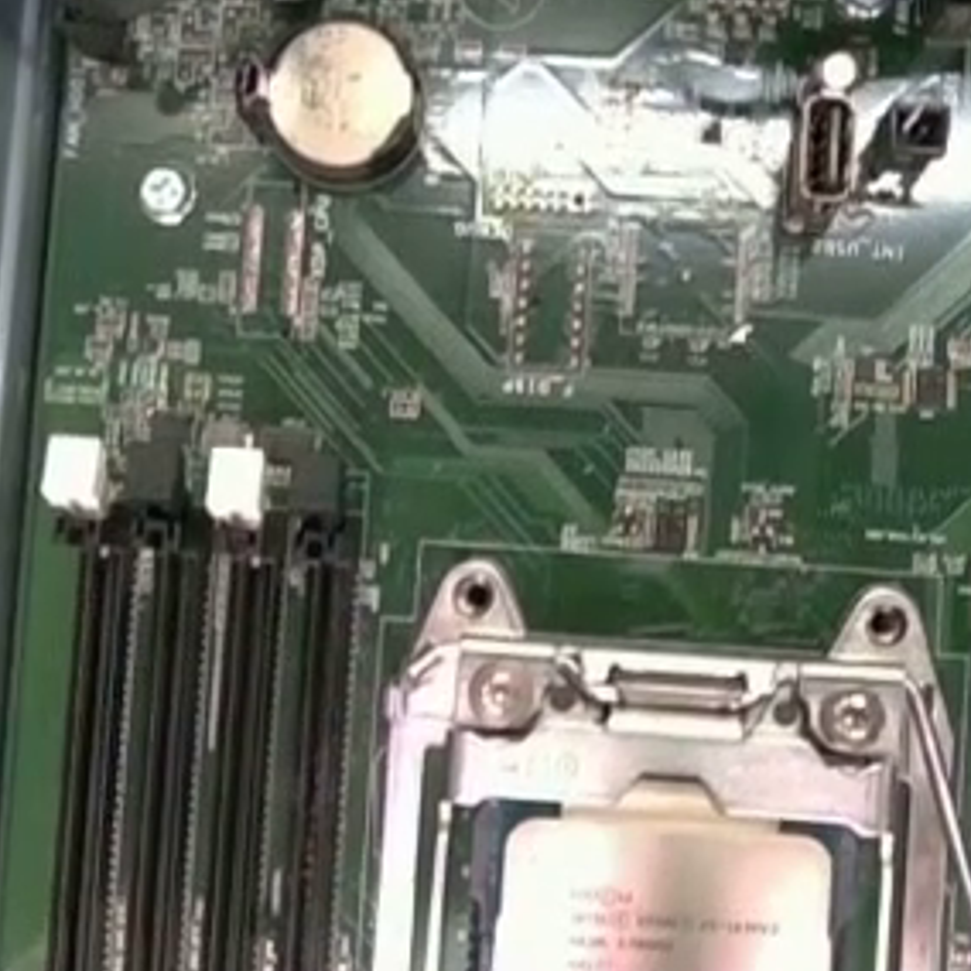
Query: Does the round silver coin battery at (333, 94) lie within pixel columns 0 to width / 2?
[a] yes [b] no
Result: a
Query: To get the round silver coin battery at (333, 94) more centred, should the arm rotate the camera a bit right?
[a] yes [b] no
Result: b
